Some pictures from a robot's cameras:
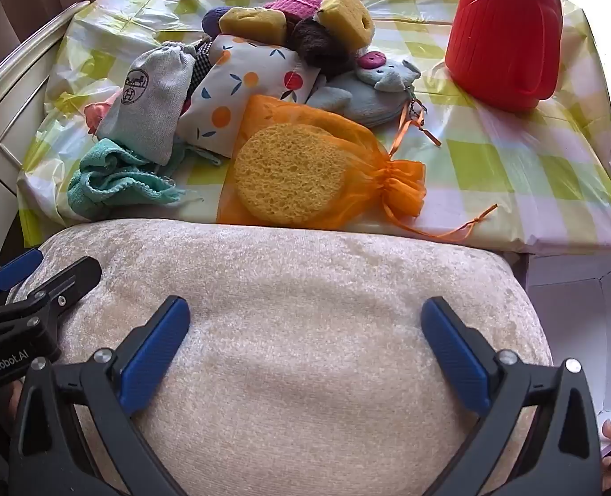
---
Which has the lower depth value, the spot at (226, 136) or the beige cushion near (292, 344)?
The beige cushion near (292, 344)

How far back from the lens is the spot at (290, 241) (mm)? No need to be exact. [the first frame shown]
130 millimetres

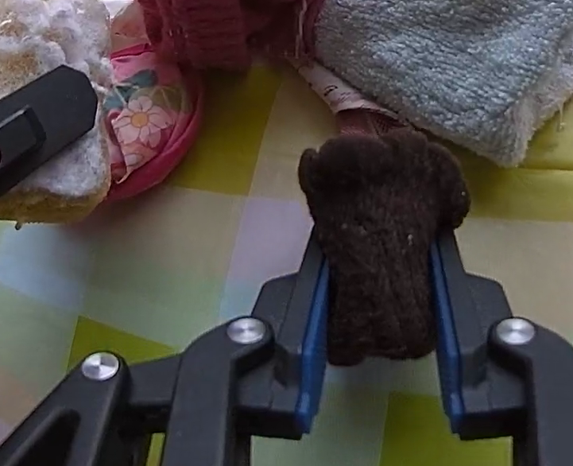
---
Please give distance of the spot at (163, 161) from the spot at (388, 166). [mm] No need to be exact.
90 millimetres

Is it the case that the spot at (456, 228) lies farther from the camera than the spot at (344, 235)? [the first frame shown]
Yes

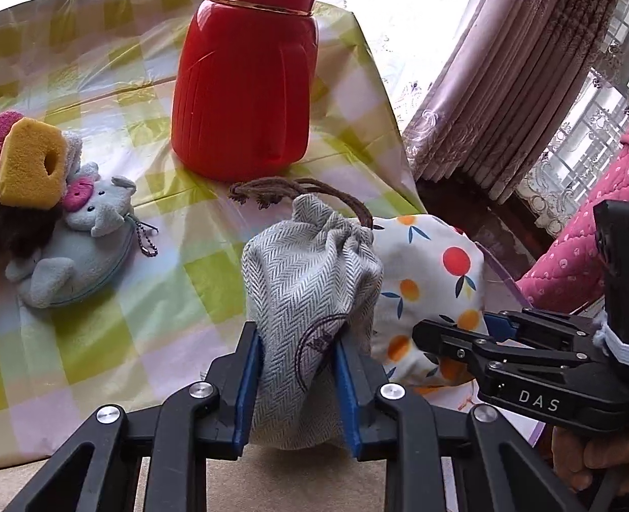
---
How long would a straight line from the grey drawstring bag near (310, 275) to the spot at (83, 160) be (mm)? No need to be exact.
298 millimetres

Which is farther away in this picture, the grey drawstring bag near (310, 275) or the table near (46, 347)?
The table

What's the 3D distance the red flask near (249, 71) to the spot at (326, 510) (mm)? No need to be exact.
311 millimetres

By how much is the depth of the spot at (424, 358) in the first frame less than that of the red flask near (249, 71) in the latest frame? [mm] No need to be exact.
115 millimetres

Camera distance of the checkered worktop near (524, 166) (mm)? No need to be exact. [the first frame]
186 millimetres

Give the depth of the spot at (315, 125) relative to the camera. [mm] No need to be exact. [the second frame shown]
169 millimetres

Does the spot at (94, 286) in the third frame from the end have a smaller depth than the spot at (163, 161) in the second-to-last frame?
Yes

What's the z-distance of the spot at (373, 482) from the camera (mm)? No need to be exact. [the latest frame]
167 millimetres

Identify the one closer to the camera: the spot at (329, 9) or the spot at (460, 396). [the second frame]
The spot at (460, 396)

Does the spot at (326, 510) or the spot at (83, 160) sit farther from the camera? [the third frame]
The spot at (83, 160)

